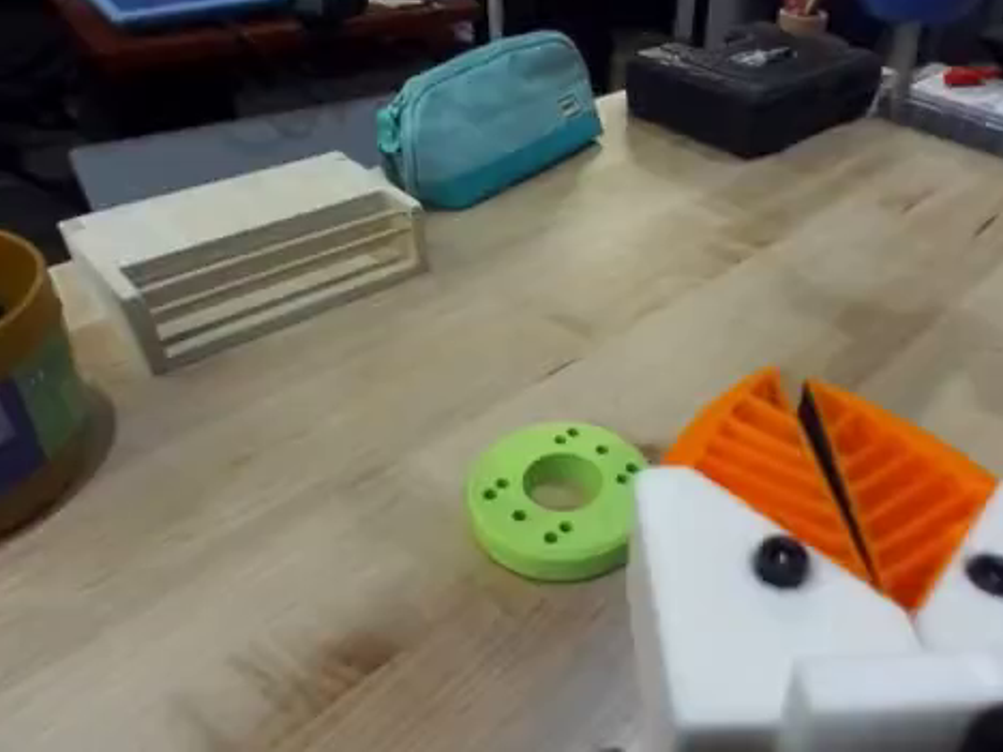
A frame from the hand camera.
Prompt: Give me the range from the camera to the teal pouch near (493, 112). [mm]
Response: 632 millimeters.

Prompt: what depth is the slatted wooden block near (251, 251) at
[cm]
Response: 48.0 centimeters.

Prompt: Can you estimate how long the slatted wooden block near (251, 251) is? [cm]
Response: 18.5 centimeters.

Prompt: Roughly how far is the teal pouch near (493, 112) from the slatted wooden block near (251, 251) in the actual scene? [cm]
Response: 23.9 centimeters.

